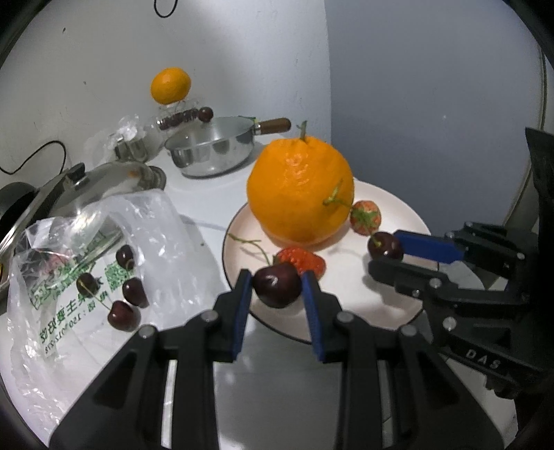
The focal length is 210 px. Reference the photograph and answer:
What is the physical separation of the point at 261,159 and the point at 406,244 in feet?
0.421

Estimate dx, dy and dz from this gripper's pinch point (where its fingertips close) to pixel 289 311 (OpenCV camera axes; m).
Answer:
(0.010, 0.028, 0.013)

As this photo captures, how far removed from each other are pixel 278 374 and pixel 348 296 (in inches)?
3.08

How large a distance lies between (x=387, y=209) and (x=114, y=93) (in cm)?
68.2

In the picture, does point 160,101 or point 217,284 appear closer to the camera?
point 217,284

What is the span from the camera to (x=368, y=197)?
21.8 cm

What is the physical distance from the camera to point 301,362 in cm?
12.4

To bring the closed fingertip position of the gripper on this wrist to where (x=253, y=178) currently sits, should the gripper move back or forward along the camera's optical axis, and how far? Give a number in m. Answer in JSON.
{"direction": "forward", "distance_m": 0.034}

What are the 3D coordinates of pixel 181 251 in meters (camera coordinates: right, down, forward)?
(-0.070, 0.020, 0.148)

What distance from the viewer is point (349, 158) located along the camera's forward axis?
50.8 centimetres

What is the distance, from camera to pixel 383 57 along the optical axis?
27.3cm

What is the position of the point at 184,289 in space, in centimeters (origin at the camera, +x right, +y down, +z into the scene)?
(-6.6, 4.7, 13.8)

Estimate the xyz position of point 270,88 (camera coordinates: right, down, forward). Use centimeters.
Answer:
(-1.7, -43.2, 57.8)

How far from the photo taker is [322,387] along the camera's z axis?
10.8 cm

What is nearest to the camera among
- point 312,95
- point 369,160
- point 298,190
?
point 298,190

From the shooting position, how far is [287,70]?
1.833ft

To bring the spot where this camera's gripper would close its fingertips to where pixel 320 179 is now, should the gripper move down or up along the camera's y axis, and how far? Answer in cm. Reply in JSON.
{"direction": "up", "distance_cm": 6.5}

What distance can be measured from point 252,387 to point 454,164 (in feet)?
1.349

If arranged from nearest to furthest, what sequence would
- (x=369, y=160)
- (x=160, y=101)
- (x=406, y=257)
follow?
(x=406, y=257) < (x=160, y=101) < (x=369, y=160)

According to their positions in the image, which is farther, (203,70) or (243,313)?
(203,70)

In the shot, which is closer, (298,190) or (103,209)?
(298,190)

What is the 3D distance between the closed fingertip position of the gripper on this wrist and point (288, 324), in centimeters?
3.1

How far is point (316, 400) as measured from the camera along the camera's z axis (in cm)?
10.1

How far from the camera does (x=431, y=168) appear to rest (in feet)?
1.004

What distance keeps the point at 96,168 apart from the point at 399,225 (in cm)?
51.5

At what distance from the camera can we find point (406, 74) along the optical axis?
25.4 centimetres

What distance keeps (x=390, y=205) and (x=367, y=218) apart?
4.6cm
